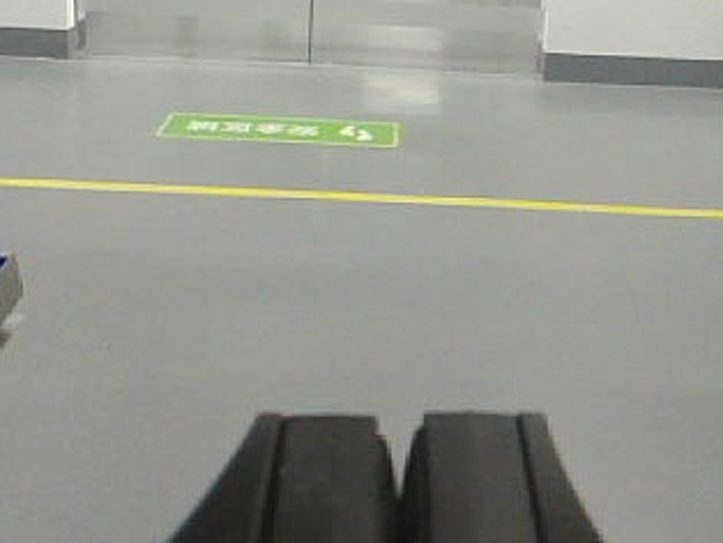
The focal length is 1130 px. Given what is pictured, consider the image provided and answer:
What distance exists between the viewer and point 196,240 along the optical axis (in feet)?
8.701

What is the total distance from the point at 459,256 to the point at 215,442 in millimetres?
936

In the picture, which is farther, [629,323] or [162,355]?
[629,323]

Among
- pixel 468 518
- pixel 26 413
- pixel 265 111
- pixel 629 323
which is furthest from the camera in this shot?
pixel 265 111

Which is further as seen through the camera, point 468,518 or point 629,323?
point 629,323

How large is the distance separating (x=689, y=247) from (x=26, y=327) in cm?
154.8

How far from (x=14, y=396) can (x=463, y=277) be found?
3.304 ft

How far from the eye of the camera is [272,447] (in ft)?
0.384

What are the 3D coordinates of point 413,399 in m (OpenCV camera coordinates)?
(0.094, 0.225, 2.016)

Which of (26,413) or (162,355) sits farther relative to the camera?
(162,355)

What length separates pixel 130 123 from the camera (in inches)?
139.15

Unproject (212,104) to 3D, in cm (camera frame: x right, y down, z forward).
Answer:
(-50.0, -56.5, 376.9)

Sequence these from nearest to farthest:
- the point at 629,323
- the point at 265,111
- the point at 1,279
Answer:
1. the point at 1,279
2. the point at 629,323
3. the point at 265,111

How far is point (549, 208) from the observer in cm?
294.1

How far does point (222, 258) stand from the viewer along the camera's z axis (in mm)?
2556

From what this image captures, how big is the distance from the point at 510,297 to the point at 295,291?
0.460 m

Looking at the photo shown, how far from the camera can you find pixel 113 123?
11.579 feet

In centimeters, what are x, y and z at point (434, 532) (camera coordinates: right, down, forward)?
(0.7, 2.3, 10.4)

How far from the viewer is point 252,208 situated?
9.388 feet

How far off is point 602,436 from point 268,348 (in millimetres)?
643

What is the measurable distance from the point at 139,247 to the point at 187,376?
2.044 ft

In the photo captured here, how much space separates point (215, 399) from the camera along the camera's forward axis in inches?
78.14

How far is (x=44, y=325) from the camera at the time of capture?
7.304 feet
